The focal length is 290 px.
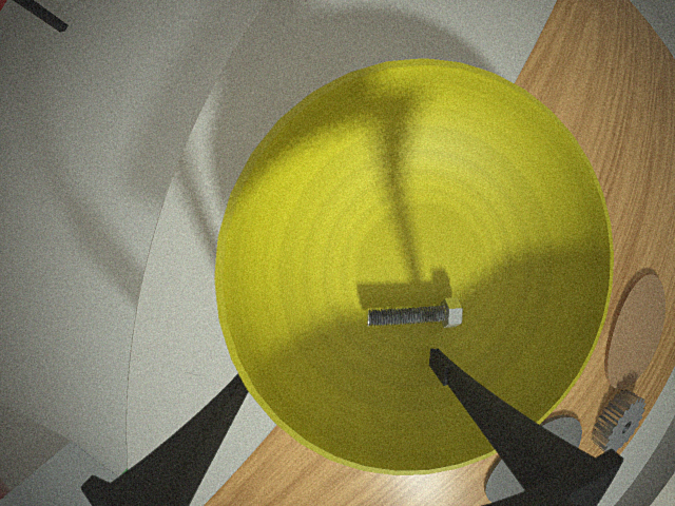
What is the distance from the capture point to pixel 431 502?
148 millimetres

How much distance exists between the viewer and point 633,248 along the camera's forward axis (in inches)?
5.36

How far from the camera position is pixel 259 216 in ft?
0.34

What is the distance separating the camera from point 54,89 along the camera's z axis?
754mm

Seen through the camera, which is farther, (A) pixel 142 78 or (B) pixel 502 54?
(A) pixel 142 78

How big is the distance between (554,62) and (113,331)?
125.7 centimetres

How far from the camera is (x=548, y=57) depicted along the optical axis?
128 mm

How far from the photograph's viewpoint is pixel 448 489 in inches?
5.80

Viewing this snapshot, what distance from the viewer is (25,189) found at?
2.574 feet

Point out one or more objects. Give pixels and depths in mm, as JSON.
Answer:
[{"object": "bolt", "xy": [423, 314], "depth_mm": 125}, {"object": "coaster", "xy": [635, 331], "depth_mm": 136}, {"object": "gear", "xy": [616, 419], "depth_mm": 126}, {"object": "bowl", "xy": [404, 233], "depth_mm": 132}]

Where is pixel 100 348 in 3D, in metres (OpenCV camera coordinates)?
(-0.916, 0.369, 0.824)

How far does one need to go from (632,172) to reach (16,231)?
1918mm

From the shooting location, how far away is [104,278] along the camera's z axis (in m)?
0.81

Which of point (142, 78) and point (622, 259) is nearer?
point (622, 259)

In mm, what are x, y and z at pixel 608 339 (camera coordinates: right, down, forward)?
(196, 63, 140)

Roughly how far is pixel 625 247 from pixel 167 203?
0.30m

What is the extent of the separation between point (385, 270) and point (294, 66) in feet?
0.38
